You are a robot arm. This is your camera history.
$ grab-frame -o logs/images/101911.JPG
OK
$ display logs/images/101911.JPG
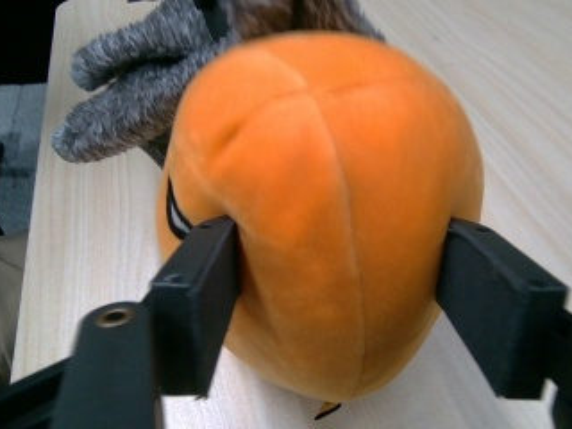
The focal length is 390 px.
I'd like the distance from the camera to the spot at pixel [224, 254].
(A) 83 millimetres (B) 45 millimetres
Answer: (A)
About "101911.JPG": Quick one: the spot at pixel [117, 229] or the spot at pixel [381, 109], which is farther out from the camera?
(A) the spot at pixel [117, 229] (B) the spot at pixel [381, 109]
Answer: (A)
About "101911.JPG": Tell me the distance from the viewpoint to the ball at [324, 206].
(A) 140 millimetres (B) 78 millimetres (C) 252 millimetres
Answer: (B)
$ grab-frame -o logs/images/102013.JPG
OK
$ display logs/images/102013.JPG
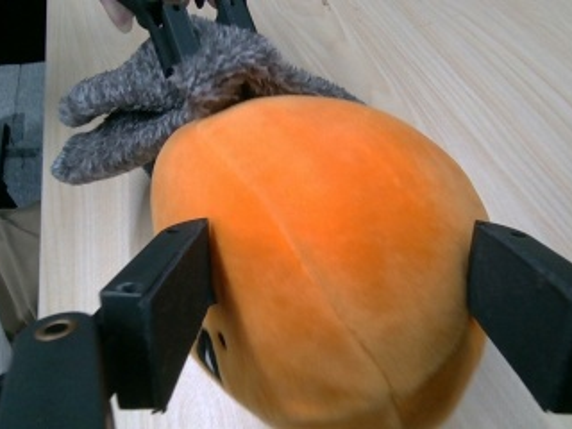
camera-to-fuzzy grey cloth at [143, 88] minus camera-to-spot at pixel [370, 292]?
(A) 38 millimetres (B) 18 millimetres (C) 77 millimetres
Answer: (C)
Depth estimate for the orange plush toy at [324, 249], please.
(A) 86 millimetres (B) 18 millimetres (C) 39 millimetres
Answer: (A)
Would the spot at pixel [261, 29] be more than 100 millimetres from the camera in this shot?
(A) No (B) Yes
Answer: (B)
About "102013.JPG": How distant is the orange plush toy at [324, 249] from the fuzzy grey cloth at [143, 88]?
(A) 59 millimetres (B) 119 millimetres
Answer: (B)
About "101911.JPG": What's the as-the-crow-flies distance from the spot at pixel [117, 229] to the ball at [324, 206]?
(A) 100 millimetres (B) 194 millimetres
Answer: (B)
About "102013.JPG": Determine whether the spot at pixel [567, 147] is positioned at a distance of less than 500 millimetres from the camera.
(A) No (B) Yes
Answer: (B)
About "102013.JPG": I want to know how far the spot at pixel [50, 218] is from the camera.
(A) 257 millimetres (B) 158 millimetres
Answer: (A)
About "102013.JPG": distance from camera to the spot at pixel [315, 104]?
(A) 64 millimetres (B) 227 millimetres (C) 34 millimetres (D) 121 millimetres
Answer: (D)
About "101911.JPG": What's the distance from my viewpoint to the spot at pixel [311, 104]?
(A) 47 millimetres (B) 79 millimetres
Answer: (B)
